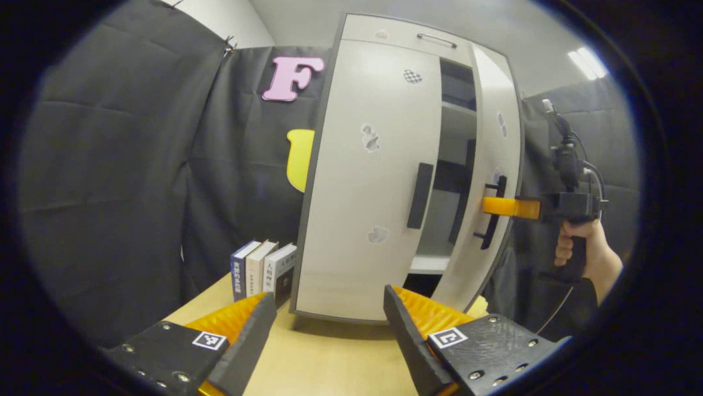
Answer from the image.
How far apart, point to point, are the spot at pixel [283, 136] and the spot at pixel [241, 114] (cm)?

27.4 cm.

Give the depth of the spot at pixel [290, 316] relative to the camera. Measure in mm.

609 mm.

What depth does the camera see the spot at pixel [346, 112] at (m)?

0.423 m.

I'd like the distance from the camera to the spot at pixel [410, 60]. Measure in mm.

404 mm.

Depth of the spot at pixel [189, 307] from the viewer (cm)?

46.1 cm.

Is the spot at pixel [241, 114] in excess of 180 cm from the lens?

No.

